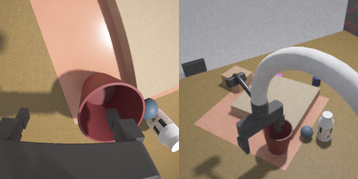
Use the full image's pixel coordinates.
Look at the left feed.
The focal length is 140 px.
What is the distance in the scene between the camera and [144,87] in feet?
0.73

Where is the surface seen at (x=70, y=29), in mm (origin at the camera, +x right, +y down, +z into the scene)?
(-28, -96, 204)

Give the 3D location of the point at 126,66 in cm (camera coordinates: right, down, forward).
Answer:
(6.6, -3.9, 23.6)

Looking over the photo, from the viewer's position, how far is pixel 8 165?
0.07 meters

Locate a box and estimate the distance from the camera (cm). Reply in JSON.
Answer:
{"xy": [162, 26], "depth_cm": 18.5}

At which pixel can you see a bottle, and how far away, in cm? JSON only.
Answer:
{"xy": [166, 131], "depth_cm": 23.1}

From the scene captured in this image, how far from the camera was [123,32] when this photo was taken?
0.619 ft

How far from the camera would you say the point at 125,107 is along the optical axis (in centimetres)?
21.9

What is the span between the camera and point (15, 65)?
0.695 ft

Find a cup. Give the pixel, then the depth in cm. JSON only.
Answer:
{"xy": [105, 100], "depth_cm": 25.9}

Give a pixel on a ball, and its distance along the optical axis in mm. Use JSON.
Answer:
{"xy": [150, 108], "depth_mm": 240}

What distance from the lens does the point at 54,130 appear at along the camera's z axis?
0.28 meters

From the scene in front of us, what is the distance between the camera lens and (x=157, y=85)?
22.4 centimetres

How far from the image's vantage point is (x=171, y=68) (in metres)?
0.22
